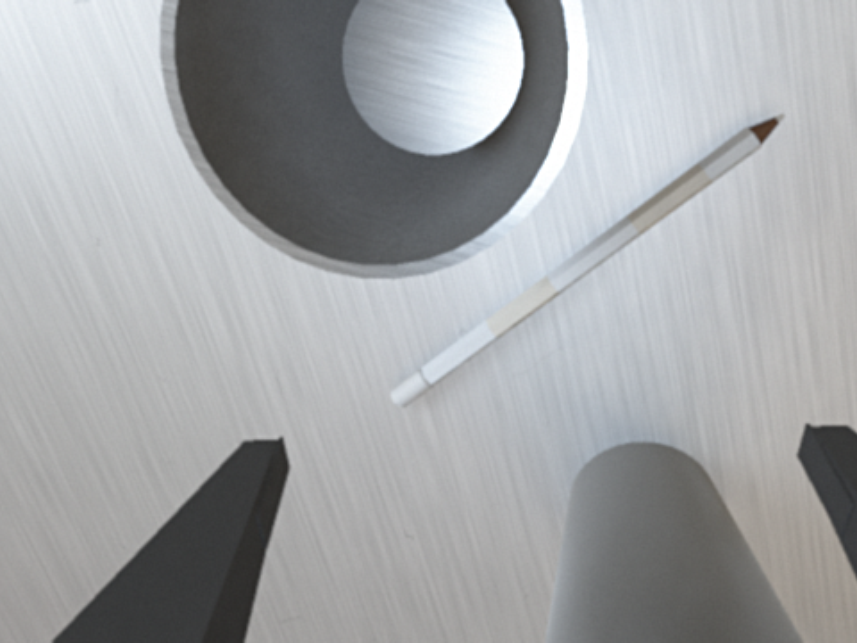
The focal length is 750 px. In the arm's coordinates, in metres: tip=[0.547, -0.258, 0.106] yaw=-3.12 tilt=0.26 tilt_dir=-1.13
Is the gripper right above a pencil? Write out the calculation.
Pencil: pixel (588, 259)
Spot straight below the gripper: (547, 293)
Offset right in the picture: about 0.012 m
Offset up in the picture: about 0.011 m
Picture right, in the arm's axes = (cos(yaw), sin(yaw)) = (cos(-3.12), sin(-3.12)) = (-1.000, -0.022)
Picture up, in the arm's axes = (-sin(yaw), cos(yaw)) = (0.022, -1.000)
Move = offset right * picture right + offset up * picture up = 0.012 * (-1.000, -0.022) + 0.011 * (0.022, -1.000) = (-0.012, -0.011) m
New position = tip + move = (0.547, -0.258) + (-0.012, -0.011) = (0.535, -0.269) m
Distance to move = sqrt((-0.012)^2 + (-0.011)^2) = 0.016 m
Lined up (within 0.02 m)? 0.016 < 0.02, so yes
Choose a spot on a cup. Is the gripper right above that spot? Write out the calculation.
Cup: pixel (657, 558)
Spot straight below the gripper: (547, 293)
Offset right in the picture: about 0.028 m
Offset up in the picture: about -0.049 m
Picture right, in the arm's axes = (cos(yaw), sin(yaw)) = (cos(-3.12), sin(-3.12)) = (-1.000, -0.022)
Picture up, in the arm's axes = (-sin(yaw), cos(yaw)) = (0.022, -1.000)
Move = offset right * picture right + offset up * picture up = 0.028 * (-1.000, -0.022) + (-0.049) * (0.022, -1.000) = (-0.029, 0.048) m
New position = tip + move = (0.547, -0.258) + (-0.029, 0.048) = (0.518, -0.210) m
Distance to move = sqrt((-0.029)^2 + 0.048^2) = 0.056 m
Lined up (within 0.02 m)? 0.056 >= 0.02, so no
